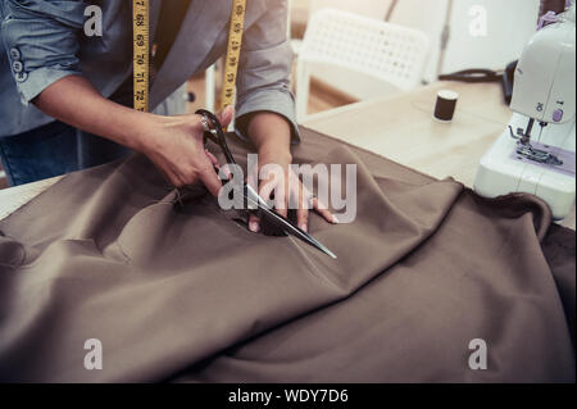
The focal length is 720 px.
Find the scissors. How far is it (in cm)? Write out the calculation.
Position in the image: (249, 191)
Opposite edges: (196, 112), (334, 258)
Span in pixels = sqrt((334 - 196)^2 + (258 - 112)^2) = 201 px
Real span: about 22.6 cm
Depth = focal length * real span / span in pixels = 720 * 22.6 / 201 = 81.0 cm
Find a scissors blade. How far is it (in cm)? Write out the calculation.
Position in the image: (285, 222)
Opposite edges: (245, 191), (335, 258)
Span in pixels = sqrt((335 - 245)^2 + (258 - 191)^2) = 112 px
Real span: about 12.0 cm
Depth = focal length * real span / span in pixels = 720 * 12.0 / 112 = 77.1 cm
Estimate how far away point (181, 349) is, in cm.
62.4
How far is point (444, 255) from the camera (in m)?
0.76
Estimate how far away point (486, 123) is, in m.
1.12
